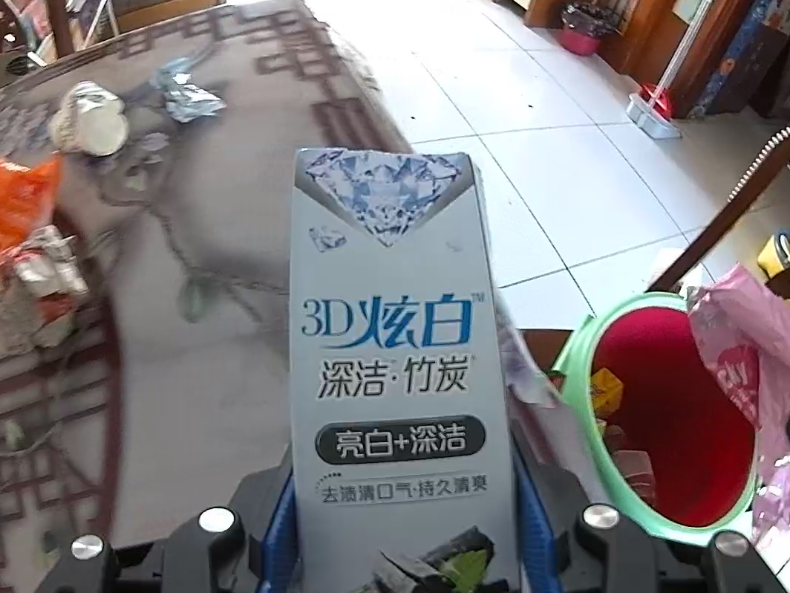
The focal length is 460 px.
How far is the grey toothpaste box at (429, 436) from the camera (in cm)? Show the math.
Actual size: about 4.7 cm
Edge pixels: (293, 447), (508, 431)
Size in pixels = sqrt((508 - 293)^2 + (447 - 431)^2) = 216 px
Depth = focal length * actual size / size in pixels = 460 * 4.7 / 216 = 10.0 cm
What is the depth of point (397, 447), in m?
0.09
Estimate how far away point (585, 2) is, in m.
1.91
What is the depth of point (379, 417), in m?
0.10
